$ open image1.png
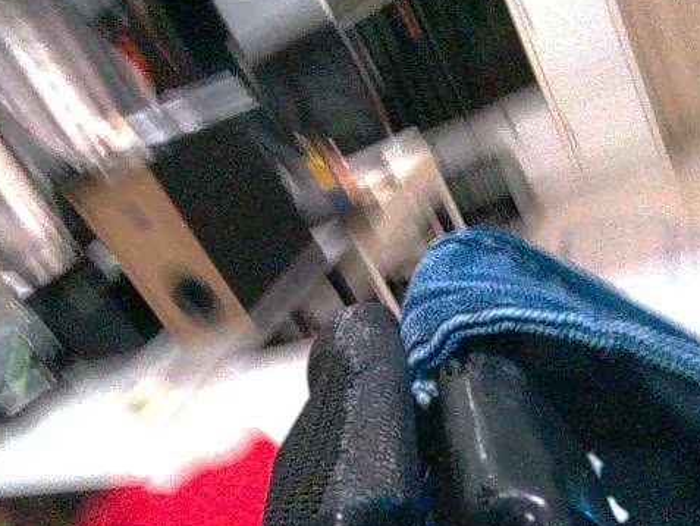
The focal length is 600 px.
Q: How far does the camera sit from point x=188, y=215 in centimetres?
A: 92.0 cm
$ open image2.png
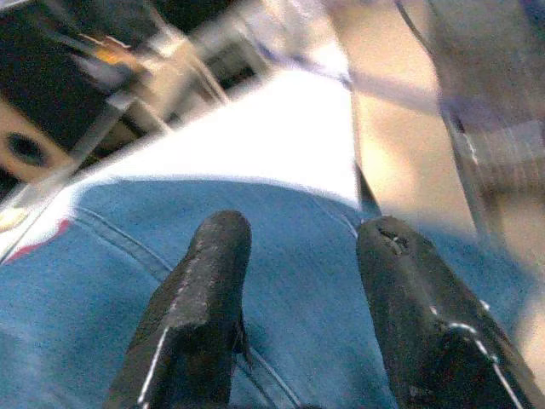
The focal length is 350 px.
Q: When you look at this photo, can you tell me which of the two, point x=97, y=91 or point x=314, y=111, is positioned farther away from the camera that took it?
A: point x=97, y=91
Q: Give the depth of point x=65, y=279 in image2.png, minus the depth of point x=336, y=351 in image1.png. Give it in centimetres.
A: 8.3 cm
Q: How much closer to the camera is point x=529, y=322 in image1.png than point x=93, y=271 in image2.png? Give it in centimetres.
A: 8.5 cm
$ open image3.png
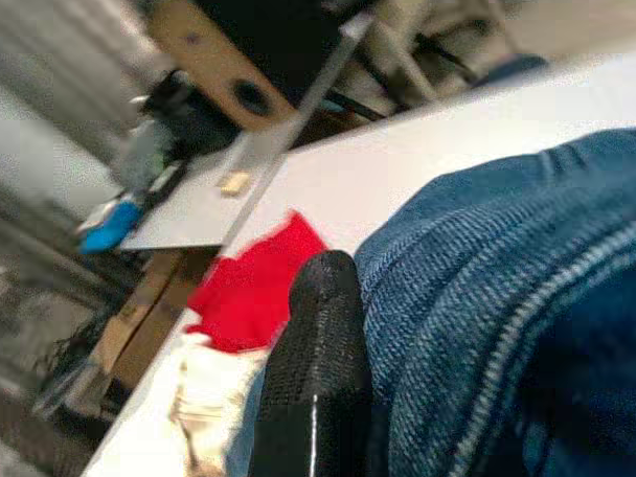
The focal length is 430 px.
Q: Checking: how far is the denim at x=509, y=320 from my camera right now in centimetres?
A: 5.6 cm
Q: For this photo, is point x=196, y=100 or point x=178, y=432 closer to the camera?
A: point x=178, y=432
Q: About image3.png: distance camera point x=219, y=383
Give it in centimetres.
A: 40.4 cm
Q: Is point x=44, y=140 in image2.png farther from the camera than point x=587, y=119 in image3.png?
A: yes
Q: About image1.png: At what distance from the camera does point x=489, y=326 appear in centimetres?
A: 7.8 cm
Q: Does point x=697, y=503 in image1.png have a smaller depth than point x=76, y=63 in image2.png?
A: yes
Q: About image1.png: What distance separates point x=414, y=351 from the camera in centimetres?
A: 7.7 cm
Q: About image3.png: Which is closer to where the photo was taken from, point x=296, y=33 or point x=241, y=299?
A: point x=241, y=299
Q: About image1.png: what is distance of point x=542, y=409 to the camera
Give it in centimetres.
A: 6.5 cm
